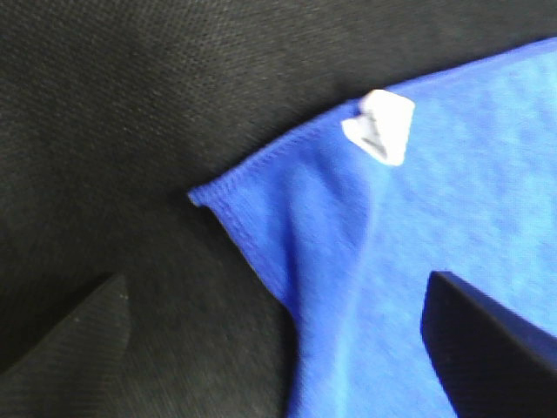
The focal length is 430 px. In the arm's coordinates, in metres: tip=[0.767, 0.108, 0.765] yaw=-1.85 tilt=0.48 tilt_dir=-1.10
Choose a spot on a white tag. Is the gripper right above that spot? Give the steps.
White tag: at (379, 131)
Where the gripper would land: (250, 282)
Gap right in the image ≈ 0.045 m
Gap up in the image ≈ 0.053 m
Image right, in the arm's axes = (cos(yaw), sin(yaw)) = (cos(-1.85), sin(-1.85)) = (-0.276, -0.961)
Image up, in the arm's axes = (-sin(yaw), cos(yaw)) = (0.961, -0.276)
Move = gap right × image right + gap up × image up = 0.045 × (-0.276, -0.961) + 0.053 × (0.961, -0.276) = (0.039, -0.058) m
Target = tip + move = (0.767, 0.108) + (0.039, -0.058) = (0.806, 0.050) m
Length of the move = √(0.039² + (-0.058)²) = 0.070 m
Lined up (within 0.02 m)? 0.070 ≥ 0.02, so no
